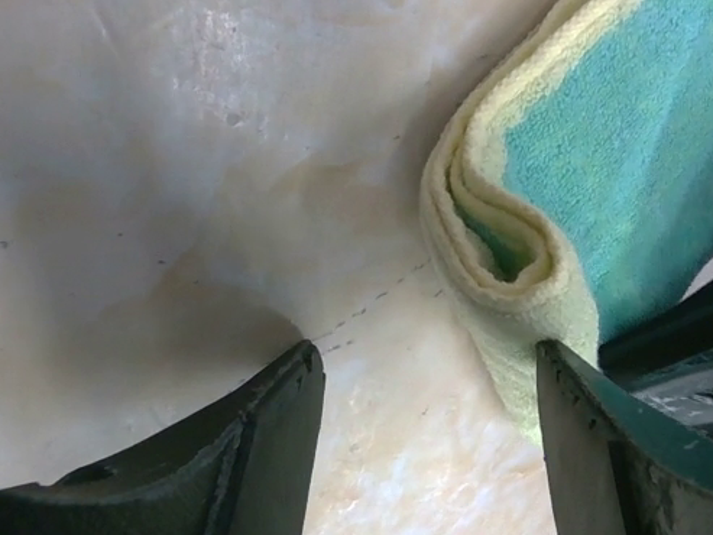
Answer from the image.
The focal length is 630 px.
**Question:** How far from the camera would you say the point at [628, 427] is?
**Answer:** 3 inches or so.

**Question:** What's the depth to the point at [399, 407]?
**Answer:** It's roughly 7 inches from the lens.

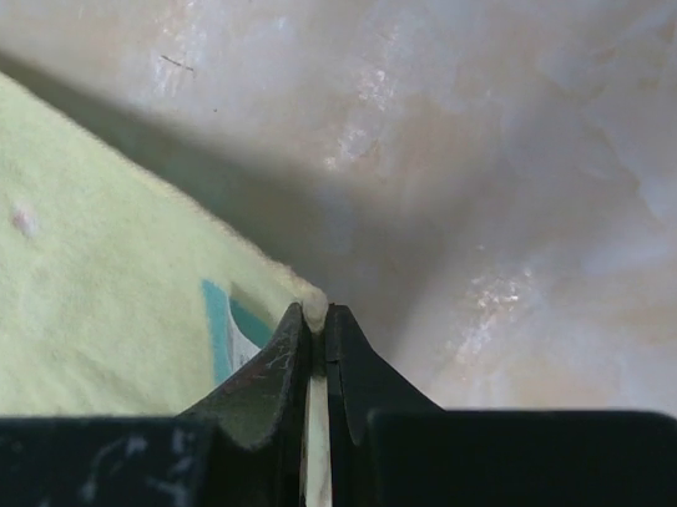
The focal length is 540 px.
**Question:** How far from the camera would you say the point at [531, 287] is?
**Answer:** 7 inches or so.

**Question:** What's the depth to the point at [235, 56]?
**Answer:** It's roughly 7 inches from the lens.

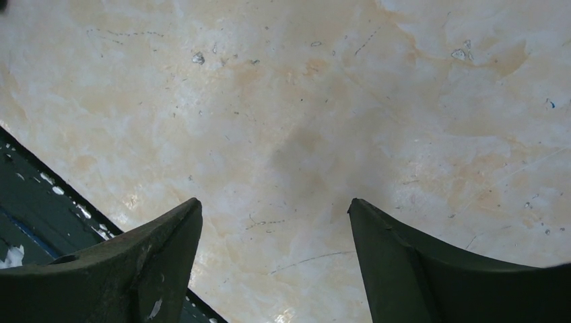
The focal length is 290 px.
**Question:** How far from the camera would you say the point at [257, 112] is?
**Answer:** 8 inches or so.

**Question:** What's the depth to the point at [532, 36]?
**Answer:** It's roughly 6 inches from the lens.

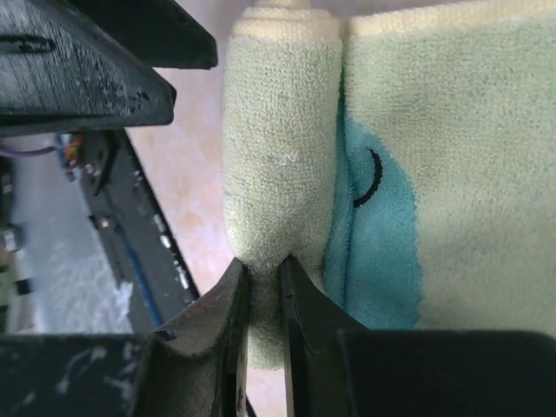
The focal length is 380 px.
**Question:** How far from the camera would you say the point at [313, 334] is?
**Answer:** 3 inches or so.

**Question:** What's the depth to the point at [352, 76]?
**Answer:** It's roughly 5 inches from the lens.

